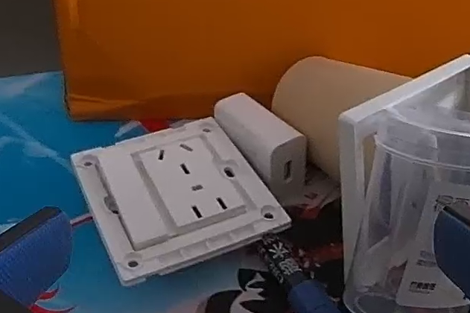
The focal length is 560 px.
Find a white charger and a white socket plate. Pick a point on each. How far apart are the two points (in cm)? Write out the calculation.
White charger: at (261, 151), depth ≈ 27.1 cm
White socket plate: at (172, 196), depth ≈ 24.9 cm
Difference across the image ≈ 4.5 cm
Depth difference = 27.1 − 24.9 = 2.2 cm
Distance = √(difference across the image² + depth difference²) = √(4.5² + 2.2²) = 5.0 cm
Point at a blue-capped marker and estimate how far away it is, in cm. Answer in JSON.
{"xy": [313, 293], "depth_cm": 21.6}
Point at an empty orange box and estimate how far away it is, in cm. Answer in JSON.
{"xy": [284, 10], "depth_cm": 31.5}
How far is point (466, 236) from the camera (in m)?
0.111
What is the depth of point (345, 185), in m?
0.212
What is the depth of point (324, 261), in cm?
25.0
